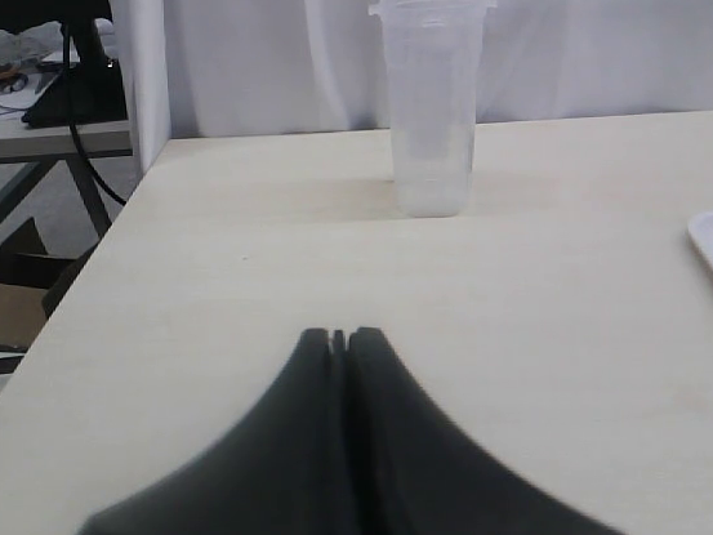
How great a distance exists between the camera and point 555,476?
31.8cm

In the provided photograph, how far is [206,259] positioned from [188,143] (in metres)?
0.232

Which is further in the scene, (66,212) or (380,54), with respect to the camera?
(66,212)

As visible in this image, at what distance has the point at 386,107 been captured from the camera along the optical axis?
2.186 feet

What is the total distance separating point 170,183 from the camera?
1.981 ft

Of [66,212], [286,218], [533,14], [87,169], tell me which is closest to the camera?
[286,218]

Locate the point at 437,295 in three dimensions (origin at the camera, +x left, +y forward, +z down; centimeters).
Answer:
(-5.6, 43.8, 1.9)

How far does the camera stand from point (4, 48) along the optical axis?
0.939 meters

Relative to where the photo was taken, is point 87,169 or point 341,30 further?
point 87,169

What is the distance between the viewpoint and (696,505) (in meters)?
0.300

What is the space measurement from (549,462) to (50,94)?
74.6 centimetres

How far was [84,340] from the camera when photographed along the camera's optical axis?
42.6 centimetres

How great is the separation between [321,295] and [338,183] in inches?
6.56

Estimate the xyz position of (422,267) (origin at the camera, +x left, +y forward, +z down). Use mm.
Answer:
(-48, 467, 0)

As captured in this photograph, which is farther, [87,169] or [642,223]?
[87,169]

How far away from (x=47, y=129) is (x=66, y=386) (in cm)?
45.8

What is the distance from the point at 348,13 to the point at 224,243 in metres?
0.262

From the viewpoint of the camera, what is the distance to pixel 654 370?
1.211 feet

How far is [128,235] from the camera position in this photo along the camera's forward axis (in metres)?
0.532

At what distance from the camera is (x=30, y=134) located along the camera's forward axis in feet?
2.402

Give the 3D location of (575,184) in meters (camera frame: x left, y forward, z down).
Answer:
(-0.189, 0.549, -0.072)

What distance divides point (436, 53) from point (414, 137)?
0.070 meters

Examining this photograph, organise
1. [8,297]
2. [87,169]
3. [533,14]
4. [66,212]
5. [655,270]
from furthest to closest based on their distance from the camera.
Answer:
1. [66,212]
2. [8,297]
3. [87,169]
4. [533,14]
5. [655,270]
